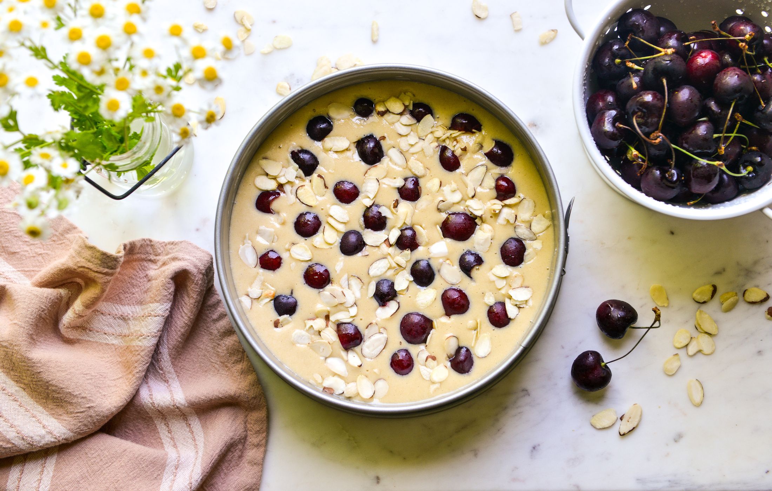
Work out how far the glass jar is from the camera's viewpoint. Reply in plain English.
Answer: It's 21.6 inches away.
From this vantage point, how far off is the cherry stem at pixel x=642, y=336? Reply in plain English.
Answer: Maybe 24.0 inches.
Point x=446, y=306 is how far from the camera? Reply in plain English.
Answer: Approximately 22.4 inches.
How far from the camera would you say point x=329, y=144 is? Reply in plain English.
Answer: The depth is 22.7 inches.
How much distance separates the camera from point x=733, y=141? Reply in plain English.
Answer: About 21.0 inches from the camera.
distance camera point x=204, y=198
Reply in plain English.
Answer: Maybe 24.1 inches.
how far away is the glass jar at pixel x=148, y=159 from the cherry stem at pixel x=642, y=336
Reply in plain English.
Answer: Just about 13.7 inches.
